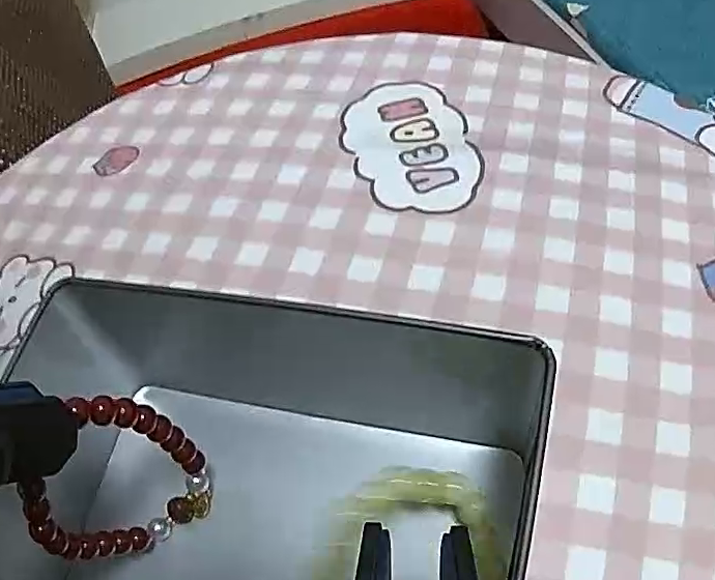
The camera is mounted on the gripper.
Quick one: depth of the spot at pixel (303, 276)? Reply in plain English.
Answer: 0.253 metres, roughly.
Which one is less deep in the scene, the spot at pixel (581, 540) or the spot at pixel (178, 250)? Reply in plain English.
Answer: It looks like the spot at pixel (581, 540) is nearer.
Straight-line distance, the spot at pixel (682, 177) to the spot at pixel (178, 250)? Reply in plain English.
Answer: Straight line: 0.226 metres.
From where this photo was taken, how far away is the spot at pixel (453, 292)? Reply in plain English.
Answer: Approximately 0.238 metres.
Estimate the distance from the camera to the spot at pixel (247, 260). Reply in plain English.
Answer: About 0.263 metres.
What's the distance to the spot at pixel (203, 278) from the camera position? Reply in plain English.
Answer: Estimated at 0.260 metres.
I want to know how far the spot at pixel (682, 177) is from the camera. Reply in plain English.
Answer: I'd estimate 0.262 metres.
